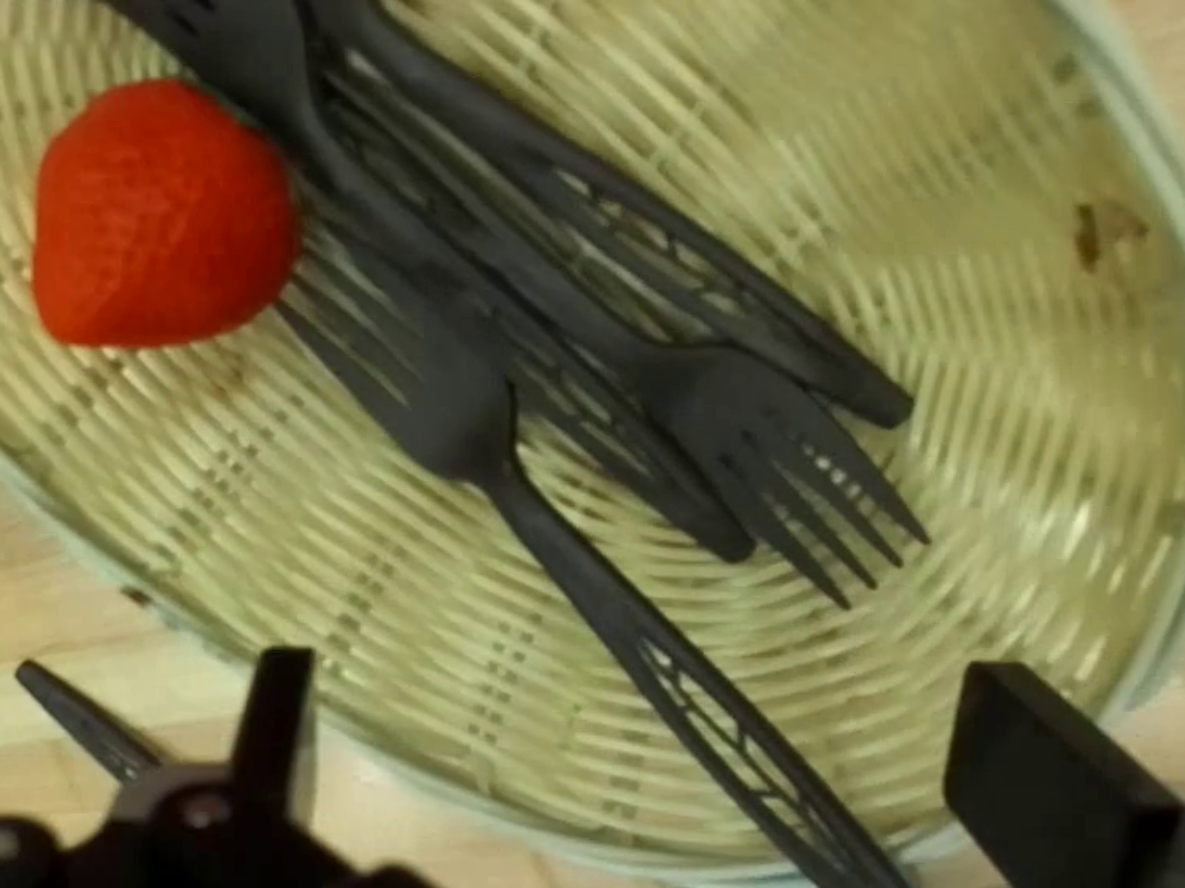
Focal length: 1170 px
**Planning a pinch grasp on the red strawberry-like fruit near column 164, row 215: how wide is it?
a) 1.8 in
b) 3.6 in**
a

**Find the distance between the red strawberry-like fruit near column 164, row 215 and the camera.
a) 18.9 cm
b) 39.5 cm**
a

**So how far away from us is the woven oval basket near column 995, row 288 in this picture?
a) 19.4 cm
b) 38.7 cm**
a

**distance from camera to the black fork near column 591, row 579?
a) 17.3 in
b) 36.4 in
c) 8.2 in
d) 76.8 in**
c

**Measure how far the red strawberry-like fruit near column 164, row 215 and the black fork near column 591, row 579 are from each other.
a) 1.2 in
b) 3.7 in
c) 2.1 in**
b

